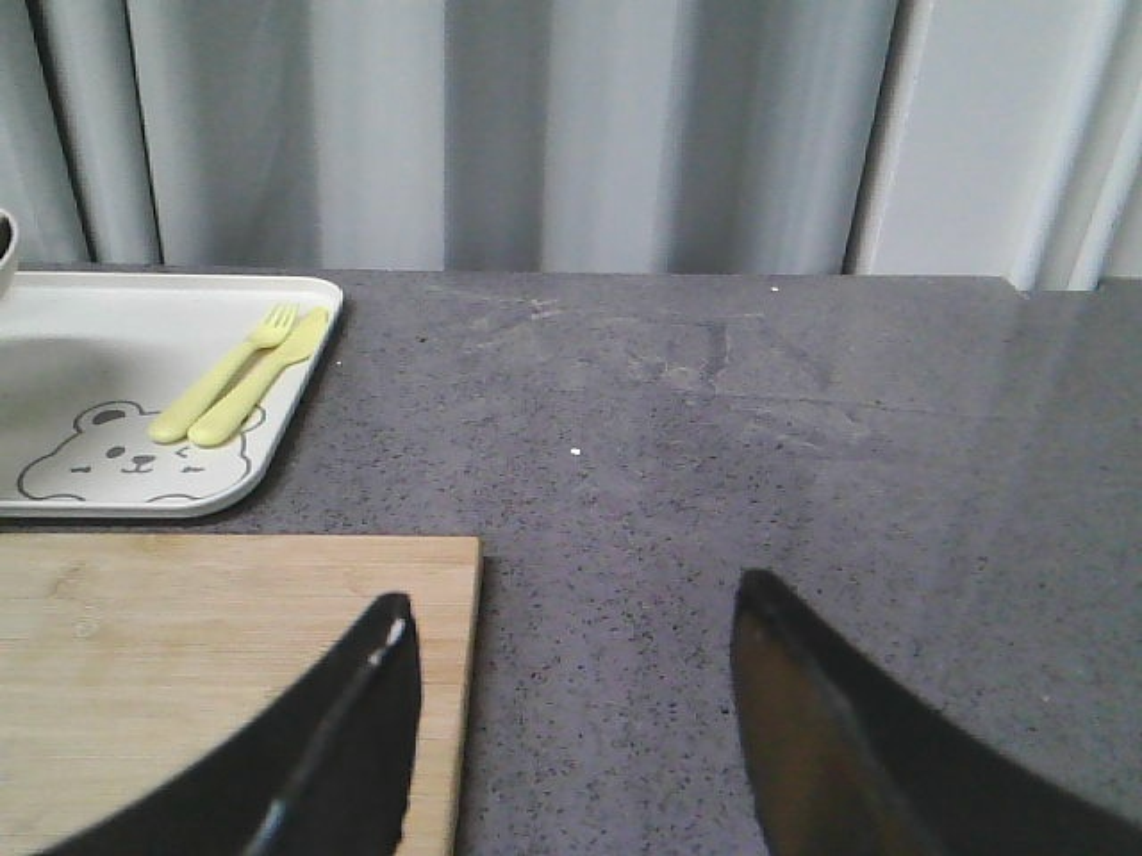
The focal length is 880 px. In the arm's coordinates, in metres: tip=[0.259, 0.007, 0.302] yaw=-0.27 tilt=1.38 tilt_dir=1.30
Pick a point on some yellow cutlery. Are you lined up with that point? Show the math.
Yellow cutlery: pixel (220, 423)
Spot straight below the gripper: below the picture
Gap right in the picture ≈ -0.198 m
Gap up in the picture ≈ 0.328 m
Picture right, in the arm's axes = (cos(yaw), sin(yaw)) = (cos(-0.27), sin(-0.27)) = (0.964, -0.267)
Picture up, in the arm's axes = (-sin(yaw), cos(yaw)) = (0.267, 0.964)
Move = gap right * picture right + gap up * picture up = -0.198 * (0.964, -0.267) + 0.328 * (0.267, 0.964) = (-0.103, 0.369) m
Goal = tip + move = (0.259, 0.007) + (-0.103, 0.369) = (0.156, 0.376) m
Length of the move = sqrt((-0.103)^2 + 0.369^2) = 0.383 m
Lined up (within 0.02 m)? 0.383 >= 0.02, so no
